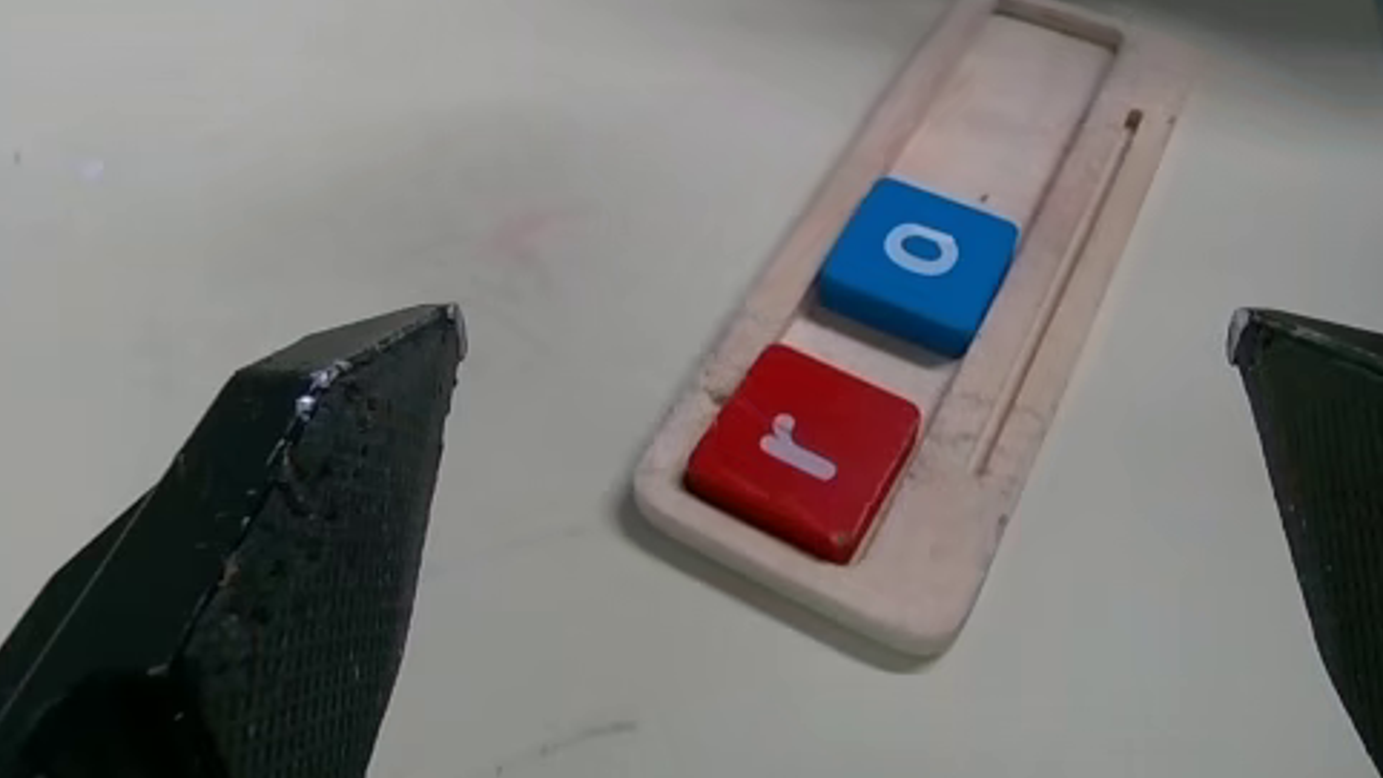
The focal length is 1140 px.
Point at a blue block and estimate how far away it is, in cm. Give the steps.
Position in the image: (913, 268)
Edges: (838, 236), (994, 294)
Size in the image = sqrt((994 - 838)**2 + (294 - 236)**2) = 166 px
Physical size ~ 3.4 cm
Distance = focal length * physical size / size in the image = 1140 * 3.4 / 166 = 23.3 cm
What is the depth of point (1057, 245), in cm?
24.6
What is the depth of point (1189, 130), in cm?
27.5
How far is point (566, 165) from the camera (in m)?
0.256
